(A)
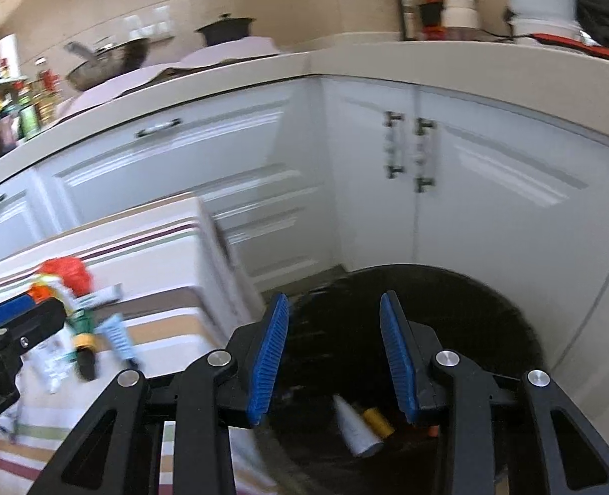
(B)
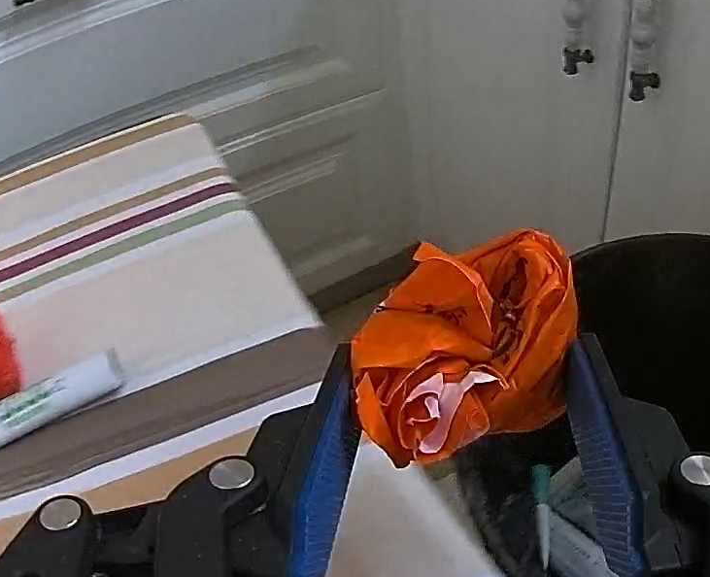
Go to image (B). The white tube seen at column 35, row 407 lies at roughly 21 cm from the camera.
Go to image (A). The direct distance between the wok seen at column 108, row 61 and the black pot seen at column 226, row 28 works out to 38 cm.
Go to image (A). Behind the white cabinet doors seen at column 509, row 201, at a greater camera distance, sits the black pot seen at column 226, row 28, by 46 cm.
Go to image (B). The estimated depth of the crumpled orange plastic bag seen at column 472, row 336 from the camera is 11 cm.
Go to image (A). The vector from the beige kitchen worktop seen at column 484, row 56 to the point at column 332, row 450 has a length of 45 cm.
